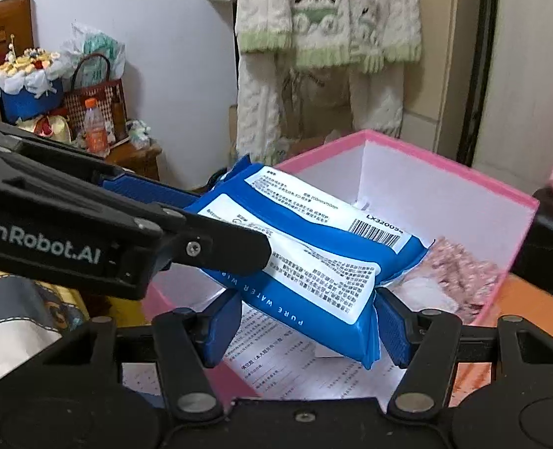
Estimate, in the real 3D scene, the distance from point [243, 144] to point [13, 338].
29.3 in.

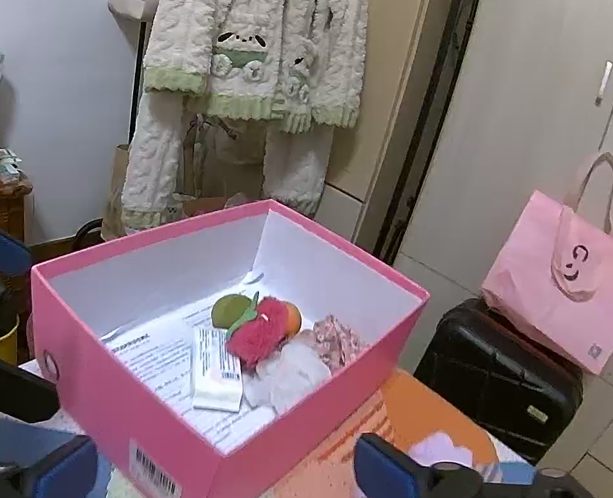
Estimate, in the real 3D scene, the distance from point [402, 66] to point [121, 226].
38.7 in.

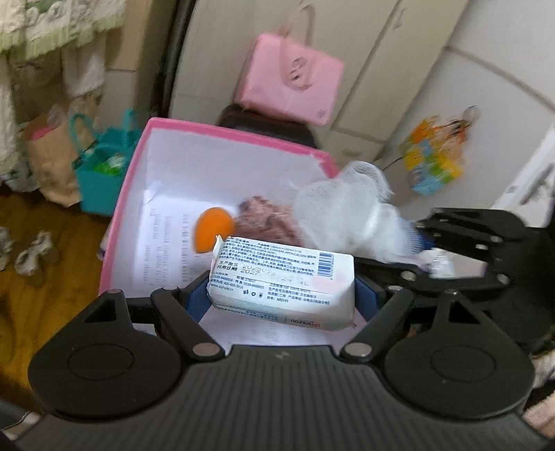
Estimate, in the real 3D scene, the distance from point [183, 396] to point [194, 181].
10.6 in.

